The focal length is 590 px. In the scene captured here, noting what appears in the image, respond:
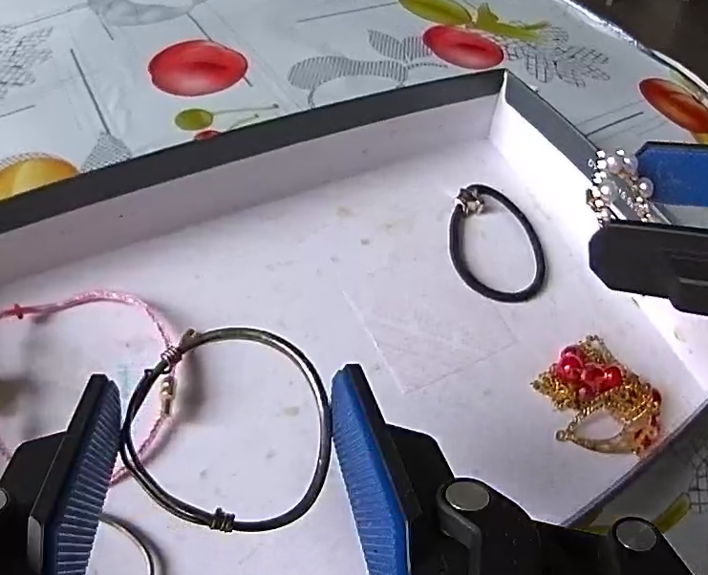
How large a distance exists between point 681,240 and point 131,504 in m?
0.162

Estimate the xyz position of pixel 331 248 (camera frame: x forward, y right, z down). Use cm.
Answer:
(22.7, -0.9, -1.5)

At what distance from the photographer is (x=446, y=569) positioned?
2.93 inches

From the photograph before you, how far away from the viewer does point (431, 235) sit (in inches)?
9.43

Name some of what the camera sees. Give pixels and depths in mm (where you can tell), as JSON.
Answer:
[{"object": "red-and-gold brooch", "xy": [599, 393], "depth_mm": 192}, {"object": "shallow dark tray", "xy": [172, 188], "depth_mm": 208}, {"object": "black hair tie", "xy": [505, 295]}, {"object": "pink cord bracelet", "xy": [83, 299]}, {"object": "dark wire bangle", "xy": [217, 521]}]

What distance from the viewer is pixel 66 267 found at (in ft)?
0.666

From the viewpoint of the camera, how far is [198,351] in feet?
0.630

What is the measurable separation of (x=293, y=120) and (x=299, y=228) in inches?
1.68

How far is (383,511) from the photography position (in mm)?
85

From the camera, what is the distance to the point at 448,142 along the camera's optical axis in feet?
0.888

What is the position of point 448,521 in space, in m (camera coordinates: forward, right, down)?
(0.080, 0.015, 0.033)

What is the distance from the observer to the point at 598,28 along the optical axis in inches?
15.90

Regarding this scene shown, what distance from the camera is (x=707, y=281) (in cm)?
11.3

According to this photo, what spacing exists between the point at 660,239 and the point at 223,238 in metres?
0.158

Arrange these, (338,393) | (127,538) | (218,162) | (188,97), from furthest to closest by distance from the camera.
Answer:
(188,97), (218,162), (127,538), (338,393)

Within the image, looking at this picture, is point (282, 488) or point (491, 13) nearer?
point (282, 488)

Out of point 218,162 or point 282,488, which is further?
point 218,162

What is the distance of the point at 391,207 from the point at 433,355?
71mm
